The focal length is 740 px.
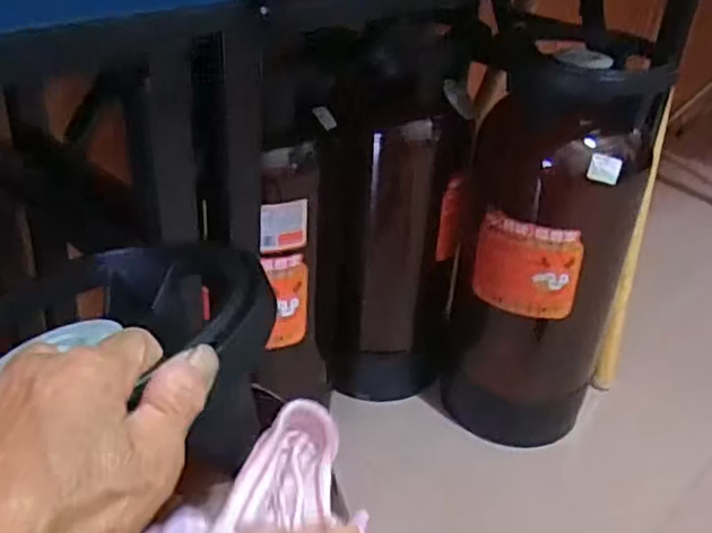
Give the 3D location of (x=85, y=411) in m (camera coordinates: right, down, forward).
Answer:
(-0.092, 0.049, 0.250)

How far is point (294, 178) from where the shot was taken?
2.989 feet

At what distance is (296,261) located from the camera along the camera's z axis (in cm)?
92.2

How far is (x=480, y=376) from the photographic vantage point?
45.03 inches

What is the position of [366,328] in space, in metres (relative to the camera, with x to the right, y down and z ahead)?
(0.017, 0.095, 1.143)

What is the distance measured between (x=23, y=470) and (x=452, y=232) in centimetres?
89.5

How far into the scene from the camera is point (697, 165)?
2181 mm

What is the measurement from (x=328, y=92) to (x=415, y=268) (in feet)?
1.03

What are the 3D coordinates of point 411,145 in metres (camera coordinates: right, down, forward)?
(0.077, -0.168, 1.019)

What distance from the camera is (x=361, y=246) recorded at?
1073mm

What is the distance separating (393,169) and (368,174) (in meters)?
0.04

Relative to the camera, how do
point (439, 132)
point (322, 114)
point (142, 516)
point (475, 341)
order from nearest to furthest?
point (142, 516)
point (322, 114)
point (439, 132)
point (475, 341)

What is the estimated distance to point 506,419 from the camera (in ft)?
3.76

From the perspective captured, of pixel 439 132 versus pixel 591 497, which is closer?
pixel 439 132

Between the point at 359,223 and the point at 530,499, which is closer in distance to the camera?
the point at 359,223

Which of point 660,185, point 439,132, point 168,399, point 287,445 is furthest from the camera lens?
point 660,185

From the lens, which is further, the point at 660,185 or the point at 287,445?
the point at 660,185

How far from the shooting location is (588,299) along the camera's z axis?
1.04 m

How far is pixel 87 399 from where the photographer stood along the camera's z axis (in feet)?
0.83

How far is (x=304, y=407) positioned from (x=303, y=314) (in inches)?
23.18

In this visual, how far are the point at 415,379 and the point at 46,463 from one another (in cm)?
96.9

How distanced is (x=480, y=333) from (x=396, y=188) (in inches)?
10.48

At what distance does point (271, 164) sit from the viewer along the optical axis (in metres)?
0.89
